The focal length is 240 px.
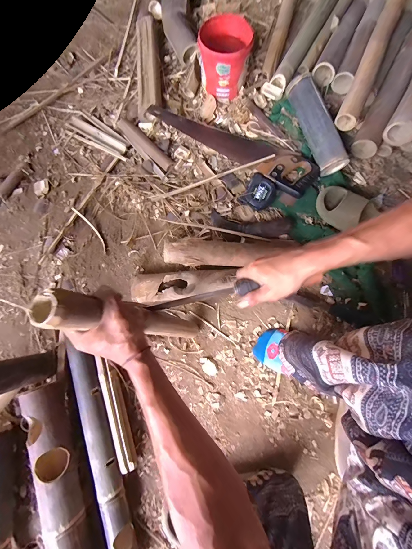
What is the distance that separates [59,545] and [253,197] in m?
0.839

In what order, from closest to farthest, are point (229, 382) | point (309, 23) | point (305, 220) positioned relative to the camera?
point (229, 382) < point (305, 220) < point (309, 23)

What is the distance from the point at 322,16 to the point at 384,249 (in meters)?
0.897

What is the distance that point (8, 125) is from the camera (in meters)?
0.751

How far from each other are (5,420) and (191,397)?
1.447 ft

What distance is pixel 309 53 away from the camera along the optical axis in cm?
73.6

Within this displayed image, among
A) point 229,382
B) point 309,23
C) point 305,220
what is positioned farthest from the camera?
point 309,23

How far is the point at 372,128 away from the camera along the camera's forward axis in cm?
65.6

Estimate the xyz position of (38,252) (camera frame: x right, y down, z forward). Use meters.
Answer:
(-0.462, -0.060, 0.652)

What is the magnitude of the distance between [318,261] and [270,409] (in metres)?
0.416

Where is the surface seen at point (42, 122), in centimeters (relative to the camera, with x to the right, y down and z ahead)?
(-52.8, -48.9, 76.4)

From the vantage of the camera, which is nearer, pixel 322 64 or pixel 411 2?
pixel 322 64

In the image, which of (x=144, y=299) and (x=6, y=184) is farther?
(x=6, y=184)

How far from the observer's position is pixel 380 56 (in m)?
0.661

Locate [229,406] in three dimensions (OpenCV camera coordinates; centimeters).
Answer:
(5.6, 31.5, 56.6)

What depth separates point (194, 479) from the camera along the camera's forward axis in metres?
0.244

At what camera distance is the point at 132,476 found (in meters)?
0.513

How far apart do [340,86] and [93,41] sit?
83.7cm

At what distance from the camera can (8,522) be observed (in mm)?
496

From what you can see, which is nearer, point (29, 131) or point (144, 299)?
point (144, 299)

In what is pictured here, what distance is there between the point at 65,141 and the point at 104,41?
40.6 cm

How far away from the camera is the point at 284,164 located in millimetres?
652

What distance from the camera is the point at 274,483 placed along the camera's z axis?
468 millimetres
